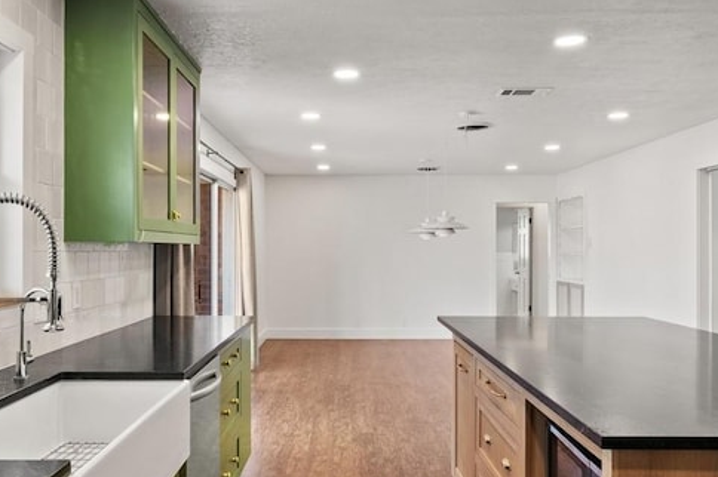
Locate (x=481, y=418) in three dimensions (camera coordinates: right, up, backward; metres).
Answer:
(0.55, -0.81, -2.54)

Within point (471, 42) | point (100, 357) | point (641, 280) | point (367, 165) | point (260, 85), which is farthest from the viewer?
point (367, 165)

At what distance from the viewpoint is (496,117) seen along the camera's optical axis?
199 inches

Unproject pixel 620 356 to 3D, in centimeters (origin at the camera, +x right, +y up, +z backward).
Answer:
(102, -46, -225)

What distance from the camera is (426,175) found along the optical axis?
8.83m

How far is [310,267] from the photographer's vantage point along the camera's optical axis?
8869 millimetres

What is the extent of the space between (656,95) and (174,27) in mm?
3465

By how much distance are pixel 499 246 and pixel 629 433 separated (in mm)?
9689

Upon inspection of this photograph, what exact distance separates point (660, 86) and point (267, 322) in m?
6.30

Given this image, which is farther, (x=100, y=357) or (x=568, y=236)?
(x=568, y=236)

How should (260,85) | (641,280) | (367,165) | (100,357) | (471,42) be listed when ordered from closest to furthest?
(100,357)
(471,42)
(260,85)
(641,280)
(367,165)

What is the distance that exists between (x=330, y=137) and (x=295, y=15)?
9.93ft

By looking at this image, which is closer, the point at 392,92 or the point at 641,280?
the point at 392,92

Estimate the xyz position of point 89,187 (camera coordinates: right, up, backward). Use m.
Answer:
(-1.15, 0.22, -2.40)

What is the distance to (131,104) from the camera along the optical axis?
2414mm

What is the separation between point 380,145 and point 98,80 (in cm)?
414

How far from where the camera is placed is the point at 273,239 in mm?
8871

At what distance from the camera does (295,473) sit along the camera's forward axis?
342 centimetres

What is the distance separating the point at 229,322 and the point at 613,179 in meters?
5.68

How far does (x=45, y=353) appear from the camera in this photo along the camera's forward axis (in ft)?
7.07

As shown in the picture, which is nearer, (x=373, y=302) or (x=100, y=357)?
(x=100, y=357)

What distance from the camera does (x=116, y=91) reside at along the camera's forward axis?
2.42 meters

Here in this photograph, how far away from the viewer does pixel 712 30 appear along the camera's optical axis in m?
3.07
